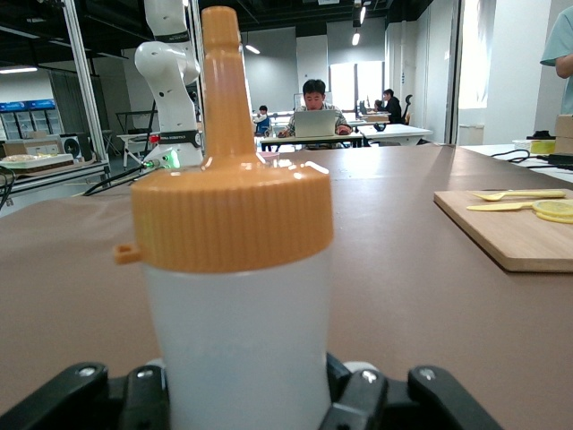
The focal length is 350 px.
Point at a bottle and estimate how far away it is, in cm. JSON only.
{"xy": [232, 225], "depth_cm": 8.0}
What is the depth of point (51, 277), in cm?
42.9
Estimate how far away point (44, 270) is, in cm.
44.9
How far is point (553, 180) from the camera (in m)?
0.789
